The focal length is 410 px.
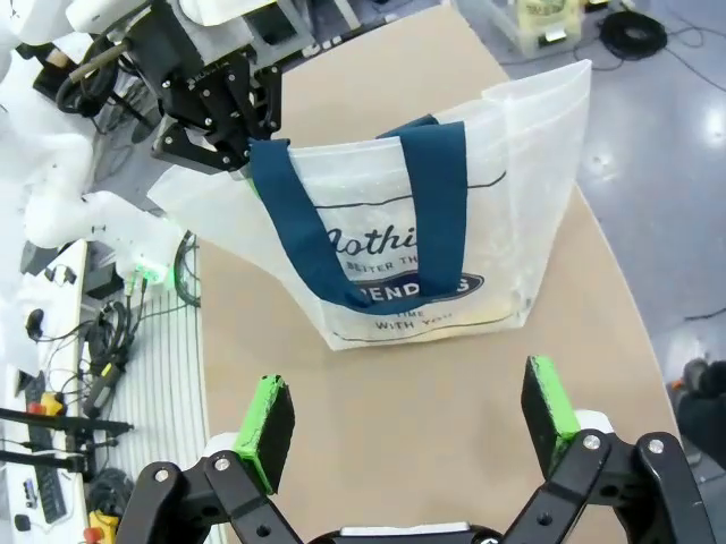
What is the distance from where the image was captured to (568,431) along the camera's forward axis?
8.7 centimetres

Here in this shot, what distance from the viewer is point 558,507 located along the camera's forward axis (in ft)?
0.210

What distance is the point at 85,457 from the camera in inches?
34.31

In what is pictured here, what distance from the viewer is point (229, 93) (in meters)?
0.273

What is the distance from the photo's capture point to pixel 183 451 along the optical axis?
0.841 metres

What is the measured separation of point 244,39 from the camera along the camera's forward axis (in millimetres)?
237

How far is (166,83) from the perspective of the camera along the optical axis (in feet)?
0.774

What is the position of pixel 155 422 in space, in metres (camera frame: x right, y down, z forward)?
(-0.503, 0.346, 0.916)

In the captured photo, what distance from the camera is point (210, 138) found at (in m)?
0.280

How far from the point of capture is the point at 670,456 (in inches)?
2.70

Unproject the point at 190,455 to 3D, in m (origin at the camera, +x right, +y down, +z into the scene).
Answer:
(-0.375, 0.385, 0.827)
